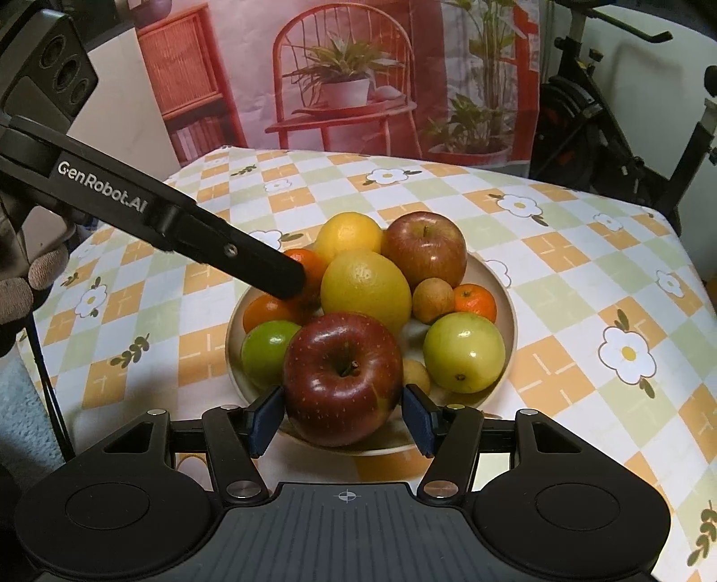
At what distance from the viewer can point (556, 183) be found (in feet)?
3.46

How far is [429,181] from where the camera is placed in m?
0.40

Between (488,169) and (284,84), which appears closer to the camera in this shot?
(284,84)

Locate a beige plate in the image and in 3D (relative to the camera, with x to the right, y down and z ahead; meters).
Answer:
(496, 280), at (0.109, -0.023, 0.221)

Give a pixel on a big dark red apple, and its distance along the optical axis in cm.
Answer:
(343, 381), 12.5 cm

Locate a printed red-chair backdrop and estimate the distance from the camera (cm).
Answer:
(359, 90), 80.4 cm

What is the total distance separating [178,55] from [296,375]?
0.94m

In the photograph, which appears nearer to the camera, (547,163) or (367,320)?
(367,320)

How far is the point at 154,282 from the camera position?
32.8 centimetres

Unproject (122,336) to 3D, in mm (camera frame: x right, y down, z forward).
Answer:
(-219, 23, 279)

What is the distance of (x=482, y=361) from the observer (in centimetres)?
16.6

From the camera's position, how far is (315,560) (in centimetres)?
4.1

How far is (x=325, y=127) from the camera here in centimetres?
86.9

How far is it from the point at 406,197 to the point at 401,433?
0.949 feet

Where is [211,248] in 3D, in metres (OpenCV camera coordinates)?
(-0.054, -0.027, 0.128)

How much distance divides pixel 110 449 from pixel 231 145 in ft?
3.16

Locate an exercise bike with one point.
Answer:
[605, 112]

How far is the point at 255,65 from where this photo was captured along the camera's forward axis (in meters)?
0.69

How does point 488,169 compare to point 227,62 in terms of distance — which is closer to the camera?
point 227,62

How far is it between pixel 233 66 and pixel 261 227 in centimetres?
66.2

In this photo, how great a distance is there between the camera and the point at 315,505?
5.4cm
